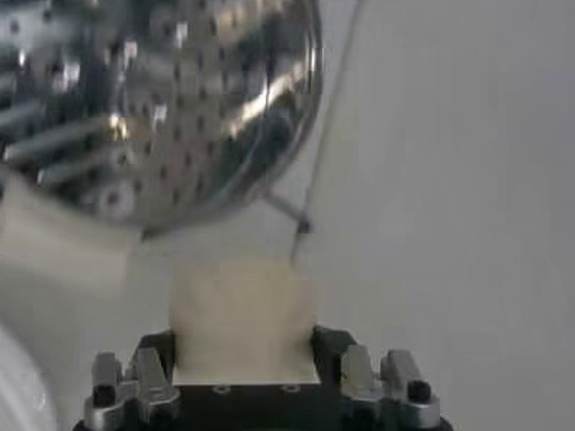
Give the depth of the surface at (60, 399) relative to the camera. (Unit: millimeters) 432 millimeters.
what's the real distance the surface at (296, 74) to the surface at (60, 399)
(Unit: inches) 14.6 inches.
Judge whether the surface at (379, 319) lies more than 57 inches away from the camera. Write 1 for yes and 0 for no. 0
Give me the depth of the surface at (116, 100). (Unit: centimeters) 35.4 centimeters.
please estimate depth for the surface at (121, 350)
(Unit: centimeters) 47.3 centimeters.
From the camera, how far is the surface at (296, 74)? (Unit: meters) 0.398 meters.
